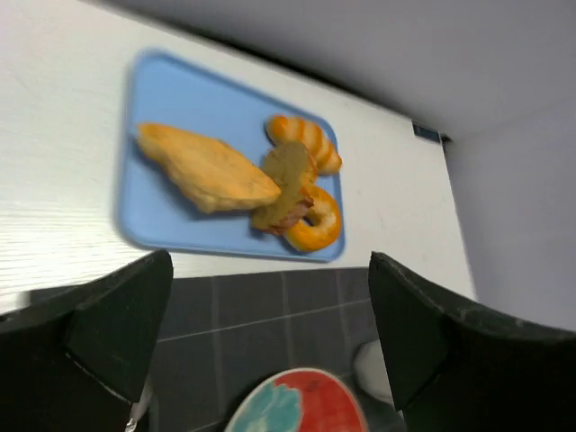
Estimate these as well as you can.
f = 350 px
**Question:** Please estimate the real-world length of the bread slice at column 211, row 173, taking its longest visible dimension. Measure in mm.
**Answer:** 116 mm or so.

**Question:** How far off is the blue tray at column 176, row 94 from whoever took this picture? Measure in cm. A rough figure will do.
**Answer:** The camera is 36 cm from the blue tray at column 176, row 94.

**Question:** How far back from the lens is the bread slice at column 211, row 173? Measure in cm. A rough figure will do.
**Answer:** Close to 32 cm.

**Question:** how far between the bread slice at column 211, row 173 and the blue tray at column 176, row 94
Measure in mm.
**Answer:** roughly 105 mm

